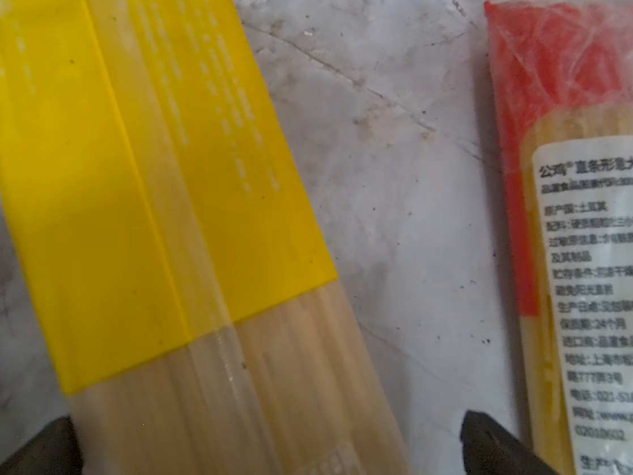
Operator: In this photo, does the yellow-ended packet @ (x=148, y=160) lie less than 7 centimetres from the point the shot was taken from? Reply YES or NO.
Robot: NO
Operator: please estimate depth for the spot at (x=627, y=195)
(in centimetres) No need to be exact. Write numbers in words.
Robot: Twelve centimetres
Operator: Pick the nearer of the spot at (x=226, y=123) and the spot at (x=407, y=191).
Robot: The spot at (x=226, y=123)
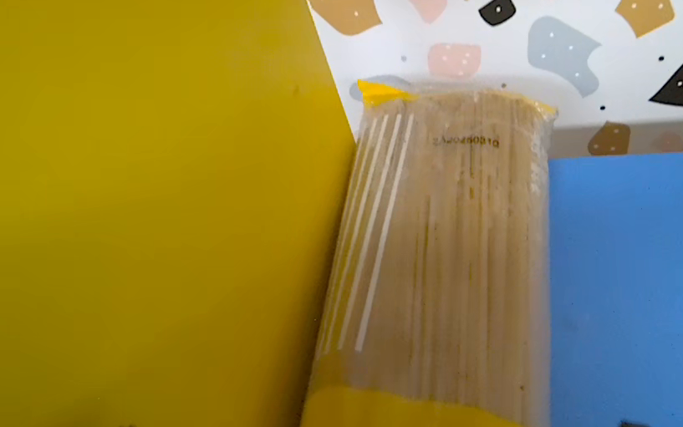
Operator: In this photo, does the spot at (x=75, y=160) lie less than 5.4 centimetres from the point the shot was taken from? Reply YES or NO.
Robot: NO
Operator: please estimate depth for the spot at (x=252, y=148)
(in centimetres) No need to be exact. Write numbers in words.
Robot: Seventeen centimetres
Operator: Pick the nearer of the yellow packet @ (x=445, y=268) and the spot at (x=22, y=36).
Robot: The spot at (x=22, y=36)
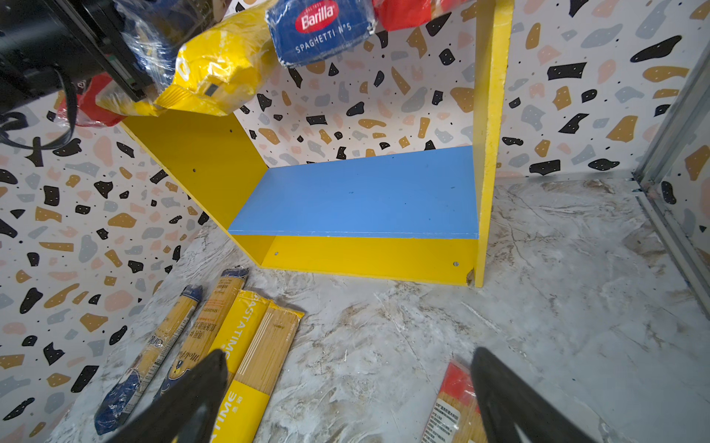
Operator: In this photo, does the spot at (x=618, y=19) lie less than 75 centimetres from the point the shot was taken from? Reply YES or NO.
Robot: YES
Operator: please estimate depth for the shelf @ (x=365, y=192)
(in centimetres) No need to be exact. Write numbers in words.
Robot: Forty-eight centimetres
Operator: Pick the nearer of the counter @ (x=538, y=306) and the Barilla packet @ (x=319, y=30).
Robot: The Barilla packet
